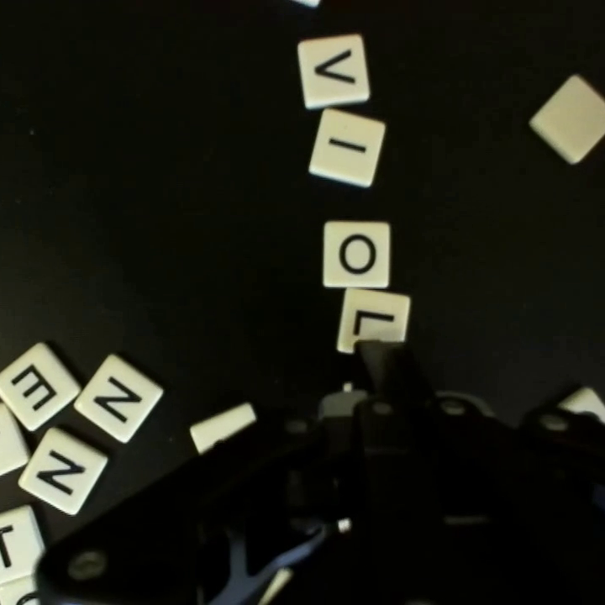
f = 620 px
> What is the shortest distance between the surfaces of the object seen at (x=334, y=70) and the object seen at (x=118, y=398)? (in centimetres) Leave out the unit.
8.9
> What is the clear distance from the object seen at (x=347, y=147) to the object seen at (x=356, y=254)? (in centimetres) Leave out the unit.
1.1
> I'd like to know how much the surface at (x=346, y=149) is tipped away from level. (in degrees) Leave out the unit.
1
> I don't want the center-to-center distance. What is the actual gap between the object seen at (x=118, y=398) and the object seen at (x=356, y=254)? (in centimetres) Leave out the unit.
5.5
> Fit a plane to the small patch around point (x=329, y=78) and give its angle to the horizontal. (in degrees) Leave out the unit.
0
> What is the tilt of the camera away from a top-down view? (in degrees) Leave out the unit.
4
